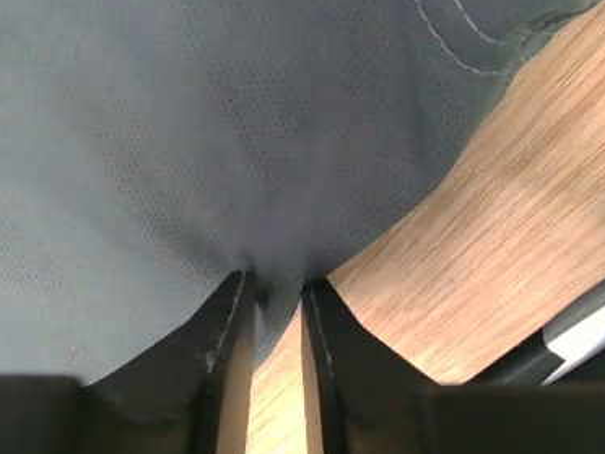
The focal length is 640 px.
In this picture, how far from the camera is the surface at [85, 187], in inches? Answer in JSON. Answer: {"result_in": 5.7}
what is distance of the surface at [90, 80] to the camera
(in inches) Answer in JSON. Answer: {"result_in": 5.0}
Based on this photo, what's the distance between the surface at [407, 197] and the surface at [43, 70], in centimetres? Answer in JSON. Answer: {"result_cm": 7.9}
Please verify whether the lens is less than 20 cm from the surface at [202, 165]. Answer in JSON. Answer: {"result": true}
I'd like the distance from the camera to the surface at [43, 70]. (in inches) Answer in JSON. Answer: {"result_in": 5.1}
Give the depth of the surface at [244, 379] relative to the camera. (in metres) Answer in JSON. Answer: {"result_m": 0.117}
